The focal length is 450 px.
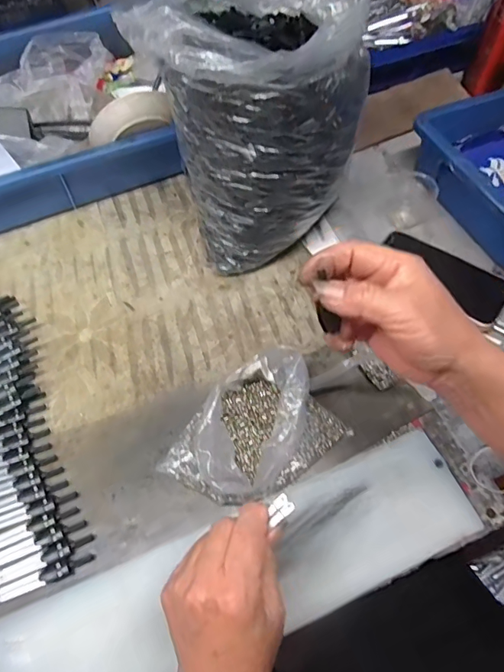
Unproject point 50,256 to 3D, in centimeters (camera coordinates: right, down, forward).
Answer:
(-24.0, -9.4, 52.3)

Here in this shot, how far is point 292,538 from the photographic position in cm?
36.0

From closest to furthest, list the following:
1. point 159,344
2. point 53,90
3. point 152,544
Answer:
point 152,544, point 159,344, point 53,90

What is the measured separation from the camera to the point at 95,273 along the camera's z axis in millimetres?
513

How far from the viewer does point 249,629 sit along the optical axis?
0.787 feet

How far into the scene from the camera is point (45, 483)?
1.265 feet

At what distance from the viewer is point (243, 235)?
462 millimetres

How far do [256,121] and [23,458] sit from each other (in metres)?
0.357

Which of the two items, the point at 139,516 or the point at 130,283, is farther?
the point at 130,283

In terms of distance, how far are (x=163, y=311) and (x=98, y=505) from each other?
20.7cm

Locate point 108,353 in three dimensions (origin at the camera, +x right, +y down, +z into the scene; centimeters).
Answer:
(-15.1, 1.8, 46.1)

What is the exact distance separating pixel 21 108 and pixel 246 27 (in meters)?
0.291

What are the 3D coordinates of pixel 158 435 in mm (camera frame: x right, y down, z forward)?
(-88, 94, 416)

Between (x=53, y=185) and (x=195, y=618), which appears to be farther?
(x=53, y=185)

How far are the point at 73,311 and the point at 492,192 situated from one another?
1.513 ft

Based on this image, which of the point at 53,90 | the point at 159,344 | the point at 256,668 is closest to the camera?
the point at 256,668

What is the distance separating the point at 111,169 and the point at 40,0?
5.877 feet

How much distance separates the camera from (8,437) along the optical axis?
15.90 inches

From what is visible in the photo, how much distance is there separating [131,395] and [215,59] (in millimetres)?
297

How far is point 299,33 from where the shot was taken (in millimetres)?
423

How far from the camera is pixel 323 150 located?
409 millimetres

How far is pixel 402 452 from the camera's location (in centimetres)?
40.0

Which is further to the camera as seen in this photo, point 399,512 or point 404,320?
point 399,512
